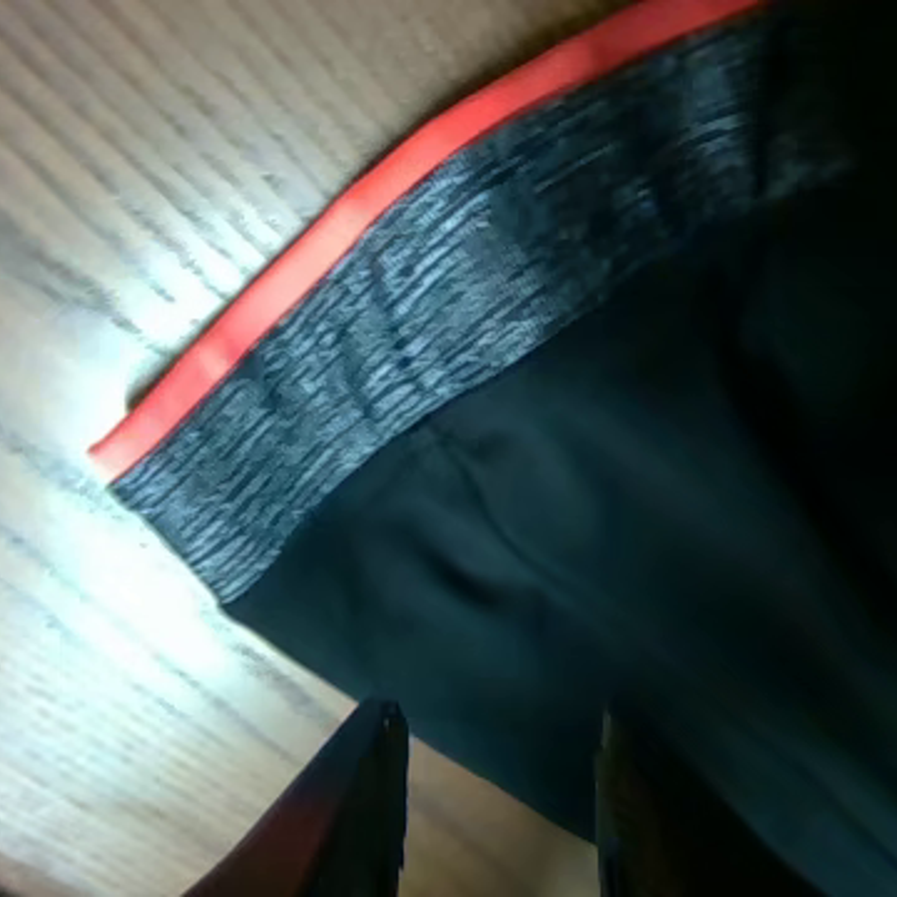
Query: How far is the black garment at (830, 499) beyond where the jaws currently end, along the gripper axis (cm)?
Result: 10.6 cm
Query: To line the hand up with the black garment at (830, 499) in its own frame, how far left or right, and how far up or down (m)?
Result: right by 0.087 m, then down by 0.028 m
